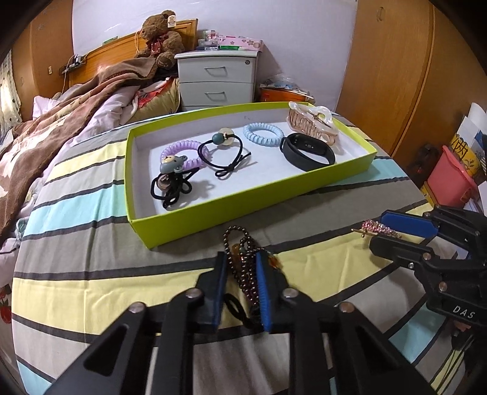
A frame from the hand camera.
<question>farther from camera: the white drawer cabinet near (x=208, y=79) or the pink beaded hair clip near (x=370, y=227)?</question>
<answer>The white drawer cabinet</answer>
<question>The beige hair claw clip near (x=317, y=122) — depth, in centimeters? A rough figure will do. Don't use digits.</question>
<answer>Twenty centimetres</answer>
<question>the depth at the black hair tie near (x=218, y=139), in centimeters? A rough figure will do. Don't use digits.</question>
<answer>Twenty centimetres</answer>
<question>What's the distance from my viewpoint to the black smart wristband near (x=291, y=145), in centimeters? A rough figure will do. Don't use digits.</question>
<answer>Nineteen centimetres</answer>
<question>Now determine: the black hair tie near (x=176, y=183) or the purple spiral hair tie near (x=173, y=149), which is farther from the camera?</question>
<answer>The purple spiral hair tie</answer>
